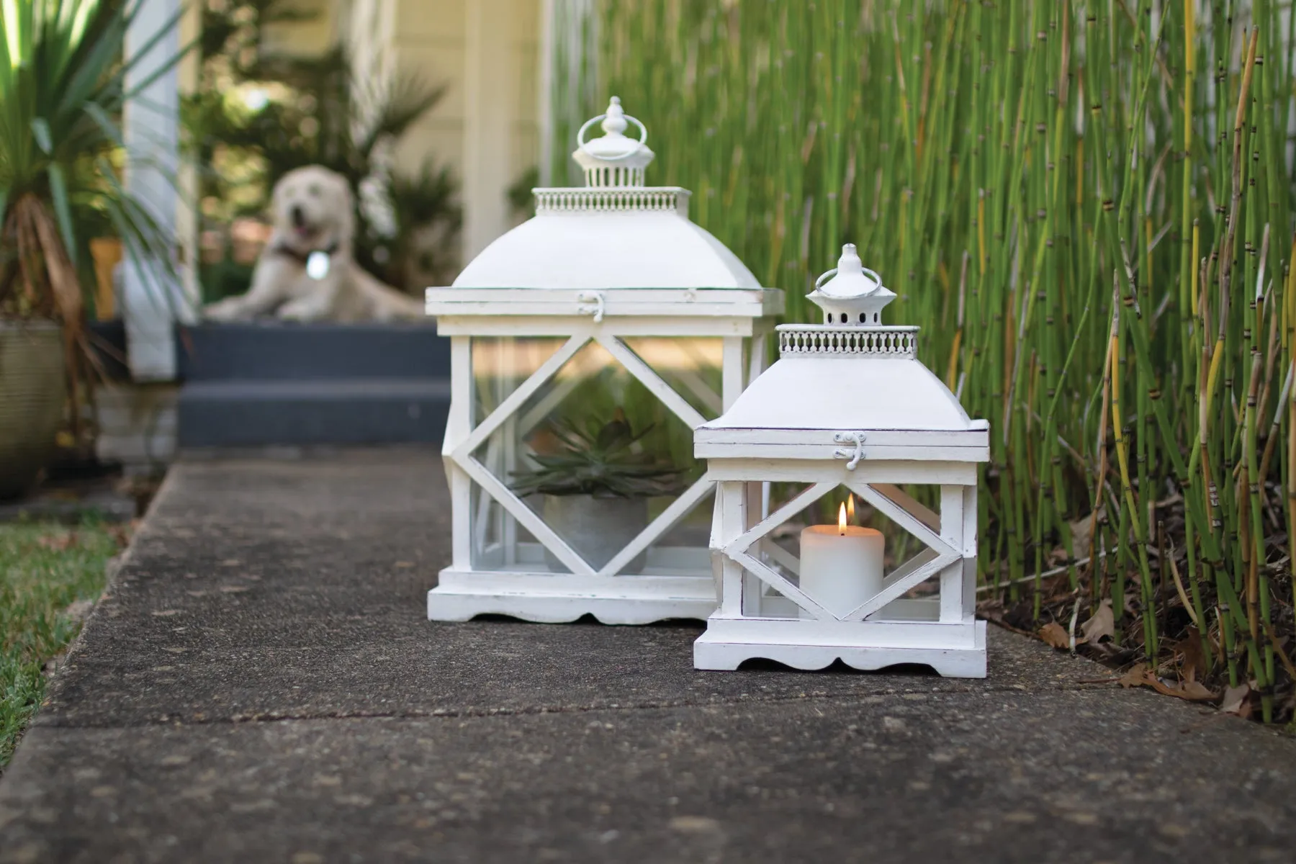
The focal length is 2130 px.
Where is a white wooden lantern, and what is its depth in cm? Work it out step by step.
Position in the image: (586, 366)
Opposite edges: (551, 618), (636, 121)
Size in the image = sqrt((636 - 551)^2 + (618 - 121)^2) = 504 px
True size ≈ 50.4 cm
Depth = focal length * true size / size in the image = 2130 * 50.4 / 504 = 213.0 cm
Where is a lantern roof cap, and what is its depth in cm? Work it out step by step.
Position in the image: (609, 228)
Opposite edges: (469, 262), (723, 244)
Size in the image = sqrt((723 - 469)^2 + (262 - 244)^2) = 255 px
True size ≈ 25.3 cm
Depth = focal length * true size / size in the image = 2130 * 25.3 / 255 = 211.3 cm
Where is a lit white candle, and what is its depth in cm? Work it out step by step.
Position in the image: (840, 564)
Opposite edges: (834, 613), (845, 505)
Size in the image = sqrt((845 - 834)^2 + (613 - 505)^2) = 109 px
True size ≈ 10.0 cm
Depth = focal length * true size / size in the image = 2130 * 10.0 / 109 = 195.4 cm
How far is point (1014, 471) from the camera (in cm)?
218.5
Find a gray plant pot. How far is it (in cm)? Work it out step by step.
Position in the image: (596, 528)
Opposite edges: (546, 522), (647, 526)
Size in the image = sqrt((647 - 546)^2 + (526 - 522)^2) = 101 px
True size ≈ 10.2 cm
Depth = focal length * true size / size in the image = 2130 * 10.2 / 101 = 215.1 cm
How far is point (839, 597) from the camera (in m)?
1.960
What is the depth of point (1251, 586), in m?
1.810
